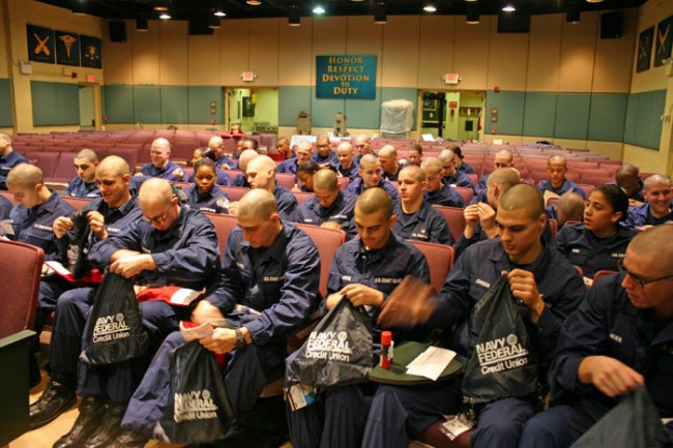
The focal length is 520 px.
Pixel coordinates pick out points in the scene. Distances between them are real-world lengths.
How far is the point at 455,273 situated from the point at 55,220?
7.94ft

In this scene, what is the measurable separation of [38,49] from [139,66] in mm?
3420

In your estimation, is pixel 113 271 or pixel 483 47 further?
pixel 483 47

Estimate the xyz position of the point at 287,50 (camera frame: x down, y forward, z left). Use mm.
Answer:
(-5439, 16359, 1538)

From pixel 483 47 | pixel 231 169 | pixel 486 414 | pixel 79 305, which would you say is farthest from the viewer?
pixel 483 47

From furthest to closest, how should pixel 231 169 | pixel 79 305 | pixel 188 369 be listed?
pixel 231 169
pixel 79 305
pixel 188 369

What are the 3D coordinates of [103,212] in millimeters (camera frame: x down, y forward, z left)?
(-75, 3467, 1547)

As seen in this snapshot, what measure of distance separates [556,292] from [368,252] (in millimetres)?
842

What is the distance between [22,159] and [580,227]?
6251 mm

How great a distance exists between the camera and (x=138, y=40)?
17.2 metres

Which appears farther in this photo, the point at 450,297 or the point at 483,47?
the point at 483,47

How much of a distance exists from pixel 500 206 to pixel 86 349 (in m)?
2.02

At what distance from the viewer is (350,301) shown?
214cm

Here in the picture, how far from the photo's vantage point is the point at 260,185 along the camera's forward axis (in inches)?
171

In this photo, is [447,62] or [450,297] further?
[447,62]

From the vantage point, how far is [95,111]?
17547 mm

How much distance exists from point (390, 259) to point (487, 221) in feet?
3.06

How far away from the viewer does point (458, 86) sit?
1534 cm

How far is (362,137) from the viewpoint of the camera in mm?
8164

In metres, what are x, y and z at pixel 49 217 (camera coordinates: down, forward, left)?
(-0.04, 3.47, 1.91)

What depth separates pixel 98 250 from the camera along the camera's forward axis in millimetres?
2842

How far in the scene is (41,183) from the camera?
3.52m

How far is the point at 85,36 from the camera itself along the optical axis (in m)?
16.3
